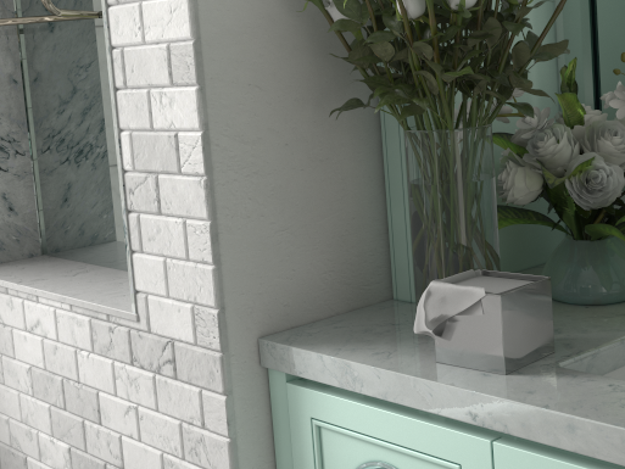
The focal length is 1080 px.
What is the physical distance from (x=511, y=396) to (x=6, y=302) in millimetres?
1229

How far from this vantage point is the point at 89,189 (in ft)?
7.34

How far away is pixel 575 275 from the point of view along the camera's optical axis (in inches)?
67.0

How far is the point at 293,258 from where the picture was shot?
1.71 meters

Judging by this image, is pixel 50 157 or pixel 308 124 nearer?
pixel 308 124

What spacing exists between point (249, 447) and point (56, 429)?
583 millimetres

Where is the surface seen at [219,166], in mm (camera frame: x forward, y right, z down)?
(1605, -138, -102)

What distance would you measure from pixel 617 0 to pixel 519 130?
0.36 m

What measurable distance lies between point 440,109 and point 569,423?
0.50m

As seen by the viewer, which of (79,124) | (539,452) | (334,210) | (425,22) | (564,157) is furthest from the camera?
(79,124)

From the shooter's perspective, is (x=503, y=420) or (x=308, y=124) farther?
(x=308, y=124)

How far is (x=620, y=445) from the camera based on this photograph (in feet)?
3.91

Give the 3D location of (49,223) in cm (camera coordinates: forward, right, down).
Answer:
(240, -58, -3)

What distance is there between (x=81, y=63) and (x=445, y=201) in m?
0.96

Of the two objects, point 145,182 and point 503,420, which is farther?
point 145,182

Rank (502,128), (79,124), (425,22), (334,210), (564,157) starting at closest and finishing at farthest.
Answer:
1. (425,22)
2. (564,157)
3. (334,210)
4. (502,128)
5. (79,124)

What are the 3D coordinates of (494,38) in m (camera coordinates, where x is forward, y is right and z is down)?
(1.49, 0.25, -0.27)

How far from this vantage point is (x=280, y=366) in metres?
1.64

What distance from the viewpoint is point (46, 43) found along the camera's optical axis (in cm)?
228

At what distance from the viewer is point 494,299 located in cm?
139

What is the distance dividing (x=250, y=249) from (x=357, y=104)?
0.27 m

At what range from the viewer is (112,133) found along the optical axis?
6.99 ft

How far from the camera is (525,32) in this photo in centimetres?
195
